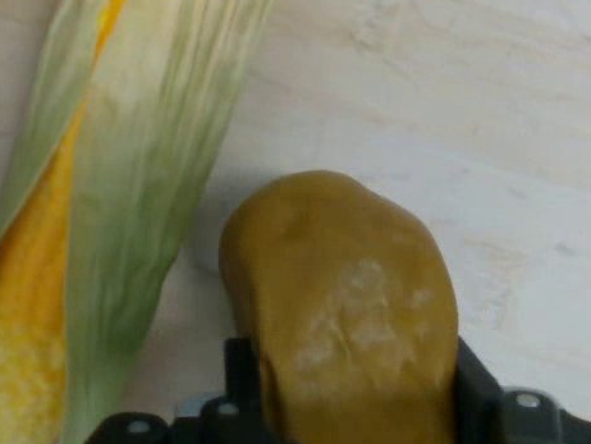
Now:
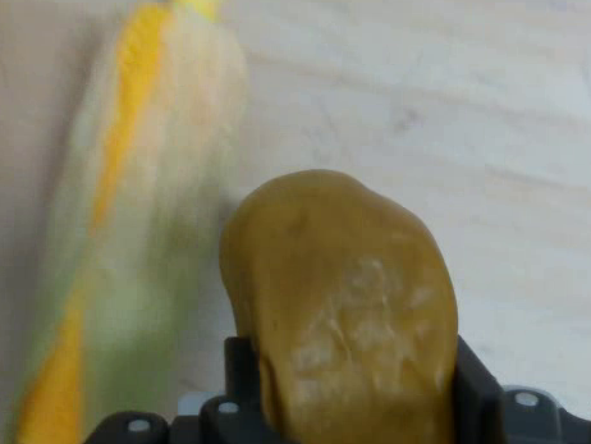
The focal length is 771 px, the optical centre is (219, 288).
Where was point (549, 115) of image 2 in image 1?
out of view
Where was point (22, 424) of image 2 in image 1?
[1, 286]
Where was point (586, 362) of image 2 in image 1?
out of view
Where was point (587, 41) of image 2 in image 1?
out of view
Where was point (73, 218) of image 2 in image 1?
[77, 33]
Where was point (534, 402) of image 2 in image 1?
on the gripper
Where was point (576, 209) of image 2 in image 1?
out of view
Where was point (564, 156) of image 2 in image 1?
out of view
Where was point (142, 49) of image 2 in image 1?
out of view
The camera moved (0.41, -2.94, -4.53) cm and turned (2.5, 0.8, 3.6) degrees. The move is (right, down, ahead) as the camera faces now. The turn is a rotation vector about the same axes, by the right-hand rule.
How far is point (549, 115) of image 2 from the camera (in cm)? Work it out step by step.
Same point in image 1: out of view, so can't triangulate
Depth ~ 29.6 cm
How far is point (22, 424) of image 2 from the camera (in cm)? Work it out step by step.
Same point in image 1: (1, 286)
Lens distortion: small
With the camera's turn undone = (1, 286) rotated by (-2.5, -0.8, -3.6) degrees = (-10, 334)
Disparity in y = 334 - 424 = -90 px
Pixels from centre = 334 - 288 = 46 px
Depth = (focal length * move down - pixels from centre * move ahead) / disparity = (771 * (-2.94) - 46 * (-4.53)) / (-90) = (-2266.74 - (-208.38)) / (-90) = -2058.36 / (-90) = 22.9 cm
